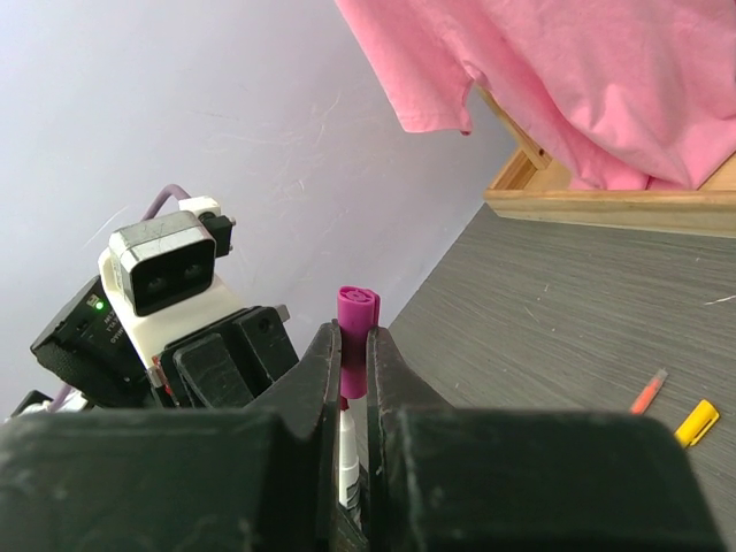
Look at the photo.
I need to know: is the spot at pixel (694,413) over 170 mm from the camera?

Yes

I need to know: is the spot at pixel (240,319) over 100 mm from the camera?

Yes

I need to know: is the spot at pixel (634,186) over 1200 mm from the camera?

No

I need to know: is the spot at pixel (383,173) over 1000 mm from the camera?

No

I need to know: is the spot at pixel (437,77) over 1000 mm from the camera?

No

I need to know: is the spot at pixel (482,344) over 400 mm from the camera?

Yes

